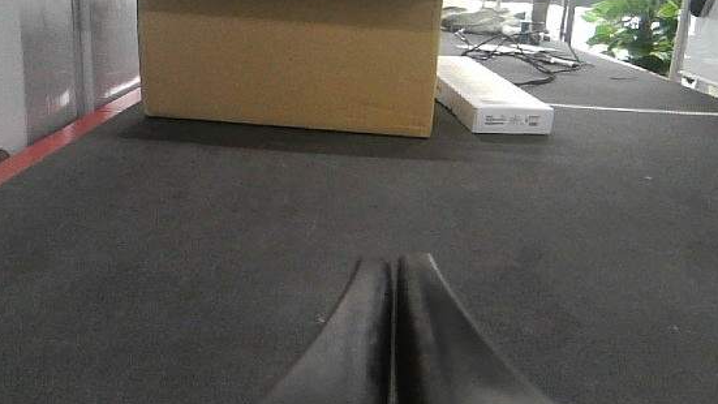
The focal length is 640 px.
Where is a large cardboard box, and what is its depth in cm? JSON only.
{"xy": [287, 50], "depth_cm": 96.0}
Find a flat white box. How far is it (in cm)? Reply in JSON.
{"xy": [494, 95], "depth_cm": 114.4}
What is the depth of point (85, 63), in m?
1.045
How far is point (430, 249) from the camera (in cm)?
61.1
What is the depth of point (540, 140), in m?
1.052
